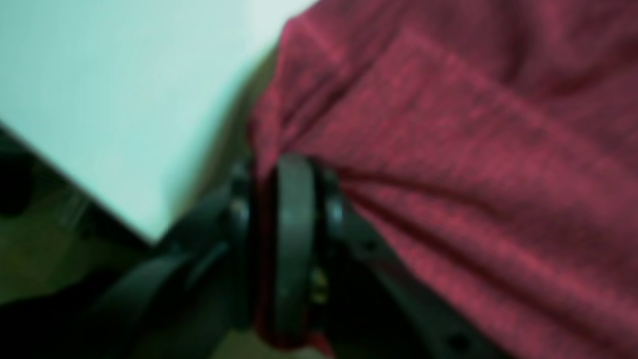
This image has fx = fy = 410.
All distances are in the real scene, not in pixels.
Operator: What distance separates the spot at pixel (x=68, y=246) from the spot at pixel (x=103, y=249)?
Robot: Roughly 9.4 cm.
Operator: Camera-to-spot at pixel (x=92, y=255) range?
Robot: Somewhere near 94.2 cm.
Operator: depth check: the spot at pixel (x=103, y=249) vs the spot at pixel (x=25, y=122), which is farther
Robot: The more distant is the spot at pixel (x=103, y=249).
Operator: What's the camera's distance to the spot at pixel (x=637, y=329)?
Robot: The depth is 13.4 cm.
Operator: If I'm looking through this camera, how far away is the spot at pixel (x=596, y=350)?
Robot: Looks like 13.7 cm.
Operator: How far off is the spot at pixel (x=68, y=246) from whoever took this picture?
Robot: 94.5 cm, roughly.
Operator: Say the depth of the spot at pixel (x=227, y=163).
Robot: 14.5 cm, roughly.
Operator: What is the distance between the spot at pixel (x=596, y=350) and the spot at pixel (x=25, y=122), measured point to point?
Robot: Approximately 21.2 cm.
